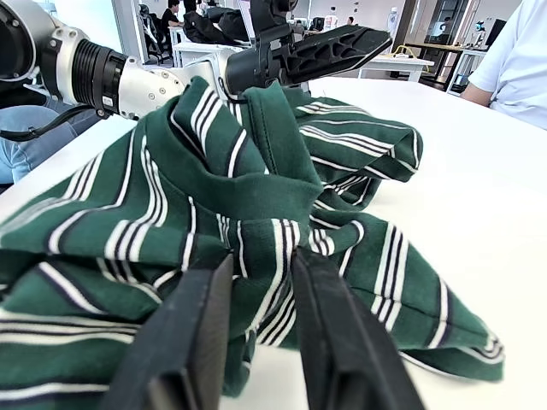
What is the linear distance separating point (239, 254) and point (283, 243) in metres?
0.02

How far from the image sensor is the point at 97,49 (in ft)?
0.75

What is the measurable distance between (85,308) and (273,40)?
0.23m

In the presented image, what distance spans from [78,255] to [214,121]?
77 millimetres

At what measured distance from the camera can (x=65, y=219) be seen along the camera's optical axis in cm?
10.5

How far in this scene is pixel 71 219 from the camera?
0.346 ft

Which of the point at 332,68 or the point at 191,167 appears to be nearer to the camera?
the point at 191,167

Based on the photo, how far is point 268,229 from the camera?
0.10 m

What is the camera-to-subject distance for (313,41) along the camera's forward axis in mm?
205

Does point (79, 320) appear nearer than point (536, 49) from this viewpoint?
Yes

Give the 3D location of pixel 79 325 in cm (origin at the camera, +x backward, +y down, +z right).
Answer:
(-9.8, 3.8, -7.2)

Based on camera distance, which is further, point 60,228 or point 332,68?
point 332,68

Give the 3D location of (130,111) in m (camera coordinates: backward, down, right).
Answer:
(-0.254, -0.110, -0.136)

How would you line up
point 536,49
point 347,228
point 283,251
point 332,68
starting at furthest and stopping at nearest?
point 536,49
point 332,68
point 347,228
point 283,251

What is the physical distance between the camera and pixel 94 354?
0.307 feet

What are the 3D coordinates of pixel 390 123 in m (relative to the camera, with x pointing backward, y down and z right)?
(-0.172, -0.067, 0.079)

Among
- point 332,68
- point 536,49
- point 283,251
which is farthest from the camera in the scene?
point 536,49

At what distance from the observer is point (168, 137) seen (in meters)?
0.12

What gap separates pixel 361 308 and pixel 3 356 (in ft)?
0.40

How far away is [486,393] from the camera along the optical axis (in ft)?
0.33

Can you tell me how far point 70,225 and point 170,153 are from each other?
0.164ft

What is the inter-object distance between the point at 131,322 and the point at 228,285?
4.5 cm

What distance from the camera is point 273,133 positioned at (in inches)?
5.38
